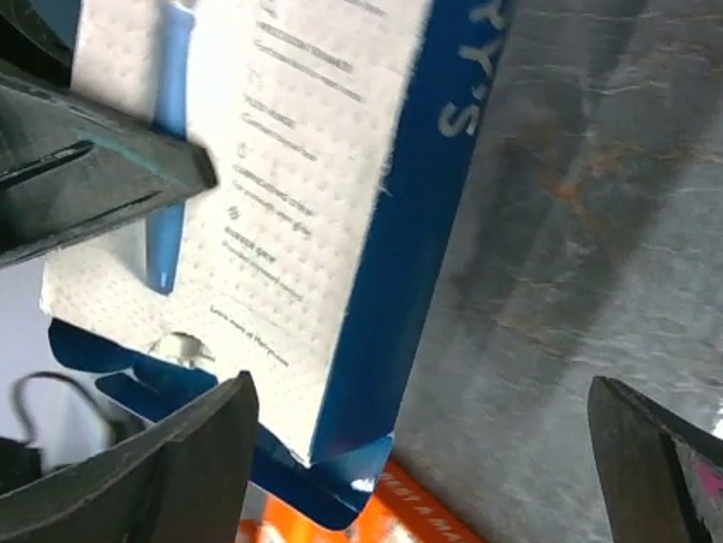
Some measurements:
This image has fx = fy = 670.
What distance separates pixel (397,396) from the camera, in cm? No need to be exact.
21cm
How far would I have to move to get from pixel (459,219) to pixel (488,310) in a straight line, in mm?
38mm
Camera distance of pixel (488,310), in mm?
243mm
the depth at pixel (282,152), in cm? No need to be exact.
19cm
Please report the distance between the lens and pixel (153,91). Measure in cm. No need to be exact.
21cm
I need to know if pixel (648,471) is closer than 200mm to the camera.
yep
